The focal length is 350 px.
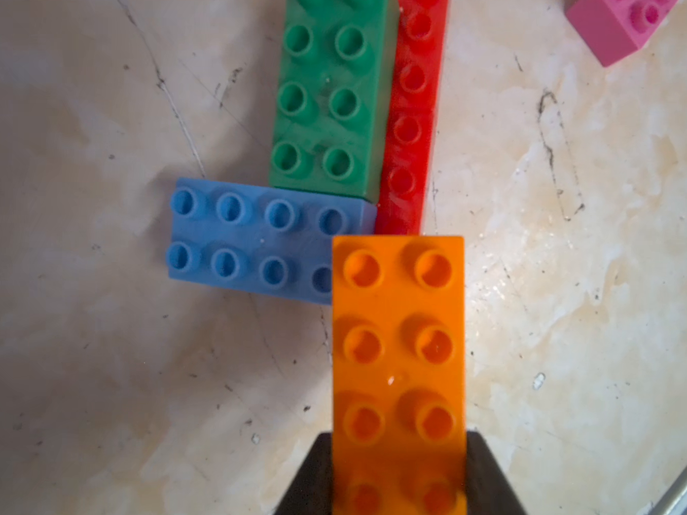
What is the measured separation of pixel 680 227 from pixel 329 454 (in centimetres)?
20.0

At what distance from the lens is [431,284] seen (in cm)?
8.0

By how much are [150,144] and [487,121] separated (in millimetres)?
133

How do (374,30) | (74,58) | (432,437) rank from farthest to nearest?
(74,58) → (374,30) → (432,437)

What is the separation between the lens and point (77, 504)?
0.14 metres

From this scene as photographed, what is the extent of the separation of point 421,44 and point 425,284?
8.3cm

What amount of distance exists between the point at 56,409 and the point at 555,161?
0.22 metres

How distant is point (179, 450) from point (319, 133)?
0.411 feet

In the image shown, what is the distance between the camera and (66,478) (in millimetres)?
144

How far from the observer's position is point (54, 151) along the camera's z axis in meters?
0.14

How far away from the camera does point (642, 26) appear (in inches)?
4.88

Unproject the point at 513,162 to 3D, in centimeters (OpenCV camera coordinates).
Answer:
(7.7, -4.0, 14.6)

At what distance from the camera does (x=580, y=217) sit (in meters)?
0.15

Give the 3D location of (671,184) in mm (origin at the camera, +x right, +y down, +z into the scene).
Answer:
(167, -35, 153)

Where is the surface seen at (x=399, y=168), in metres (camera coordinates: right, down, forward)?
(0.020, -0.029, 0.119)

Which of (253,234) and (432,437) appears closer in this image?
(432,437)

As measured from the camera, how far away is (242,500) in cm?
15.0

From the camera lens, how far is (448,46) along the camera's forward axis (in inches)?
5.54

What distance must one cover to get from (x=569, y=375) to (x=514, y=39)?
150 mm

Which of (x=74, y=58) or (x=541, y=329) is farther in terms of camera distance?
(x=541, y=329)

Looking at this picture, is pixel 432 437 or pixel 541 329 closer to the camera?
pixel 432 437

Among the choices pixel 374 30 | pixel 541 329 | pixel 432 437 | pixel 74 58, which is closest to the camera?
pixel 432 437

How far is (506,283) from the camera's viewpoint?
0.494 feet
